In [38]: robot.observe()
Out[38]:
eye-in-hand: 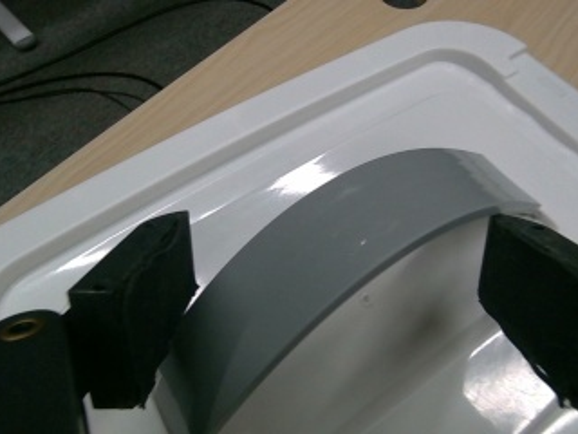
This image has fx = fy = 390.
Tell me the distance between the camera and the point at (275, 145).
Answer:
It's about 31.0 cm away.
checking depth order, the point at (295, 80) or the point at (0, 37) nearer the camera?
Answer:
The point at (295, 80) is nearer.
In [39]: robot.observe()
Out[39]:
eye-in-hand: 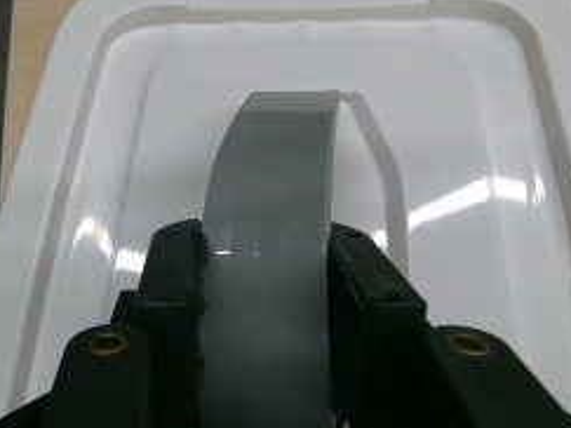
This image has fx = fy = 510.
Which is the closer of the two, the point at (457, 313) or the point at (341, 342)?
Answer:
The point at (341, 342).
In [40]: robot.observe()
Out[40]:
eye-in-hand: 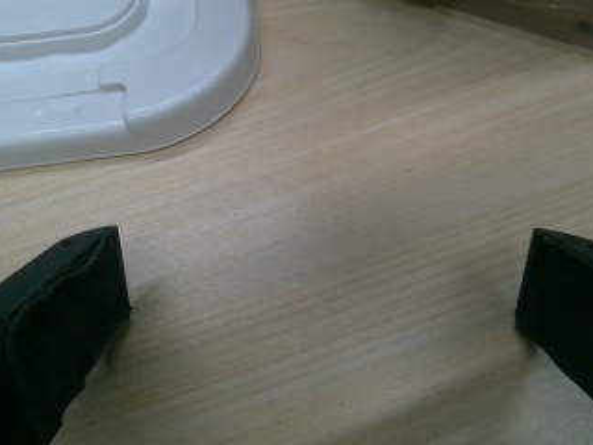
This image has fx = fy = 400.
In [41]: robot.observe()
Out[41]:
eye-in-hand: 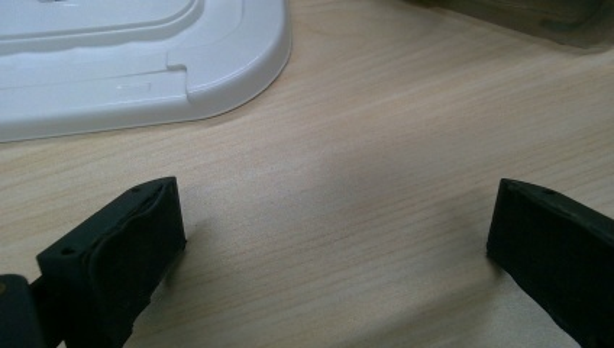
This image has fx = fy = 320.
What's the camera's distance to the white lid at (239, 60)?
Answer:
Roughly 11.7 cm.
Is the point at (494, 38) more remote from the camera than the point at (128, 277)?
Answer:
yes
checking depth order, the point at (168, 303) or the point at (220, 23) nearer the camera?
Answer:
The point at (168, 303), I think.
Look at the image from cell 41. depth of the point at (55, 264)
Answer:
5.4 cm or so.
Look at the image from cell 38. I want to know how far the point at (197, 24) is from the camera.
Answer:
Estimated at 138.5 cm.
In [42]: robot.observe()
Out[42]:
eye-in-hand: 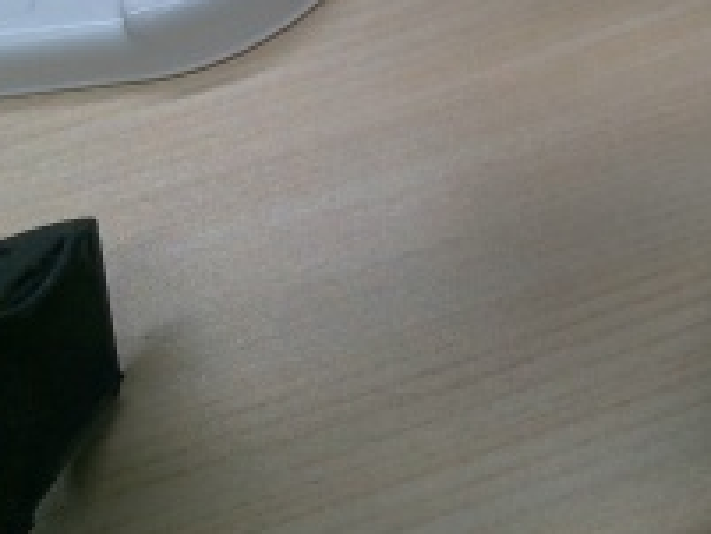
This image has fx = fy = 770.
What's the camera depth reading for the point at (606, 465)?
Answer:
It's about 9.6 cm away.
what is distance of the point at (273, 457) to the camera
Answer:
9.9 cm or so.
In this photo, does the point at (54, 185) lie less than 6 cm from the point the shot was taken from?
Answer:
no
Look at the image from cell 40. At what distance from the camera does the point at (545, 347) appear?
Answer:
It's 8.1 cm away.
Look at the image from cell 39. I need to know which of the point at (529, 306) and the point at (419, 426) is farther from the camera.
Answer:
The point at (529, 306) is farther.
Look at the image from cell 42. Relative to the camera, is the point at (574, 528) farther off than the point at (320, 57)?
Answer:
no
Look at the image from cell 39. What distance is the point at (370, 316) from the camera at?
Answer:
Around 7.7 cm.
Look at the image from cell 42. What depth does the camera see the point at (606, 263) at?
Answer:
About 10.5 cm from the camera.
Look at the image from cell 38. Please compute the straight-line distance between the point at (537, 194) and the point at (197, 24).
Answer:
approx 138.3 cm
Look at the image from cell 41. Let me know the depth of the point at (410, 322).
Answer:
The point at (410, 322) sits about 9.0 cm away.
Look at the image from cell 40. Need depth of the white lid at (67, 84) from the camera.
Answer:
Its depth is about 11.8 cm.
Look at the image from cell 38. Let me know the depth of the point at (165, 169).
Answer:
Roughly 29.1 cm.
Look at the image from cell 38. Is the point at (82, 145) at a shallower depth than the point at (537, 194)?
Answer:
no
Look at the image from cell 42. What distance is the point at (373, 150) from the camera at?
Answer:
11.4 cm from the camera.
